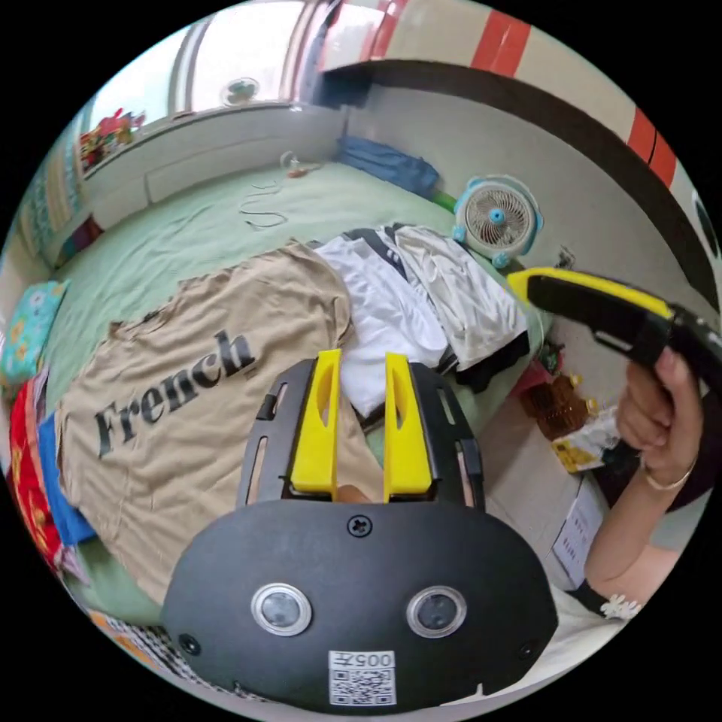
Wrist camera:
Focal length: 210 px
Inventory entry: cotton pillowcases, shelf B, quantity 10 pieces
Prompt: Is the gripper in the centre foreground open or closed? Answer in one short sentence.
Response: The gripper is open.

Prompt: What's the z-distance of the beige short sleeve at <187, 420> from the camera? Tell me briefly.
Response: 38.3cm or so.

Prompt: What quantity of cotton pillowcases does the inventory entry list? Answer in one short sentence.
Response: The entry lists 10 pieces.

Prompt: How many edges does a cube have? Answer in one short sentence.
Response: A cube has 12 edges.

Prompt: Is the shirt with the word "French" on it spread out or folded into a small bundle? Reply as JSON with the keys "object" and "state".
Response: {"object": "shirt", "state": "spread out"}

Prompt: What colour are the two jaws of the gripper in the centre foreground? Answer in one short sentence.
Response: The two jaws are yellow.

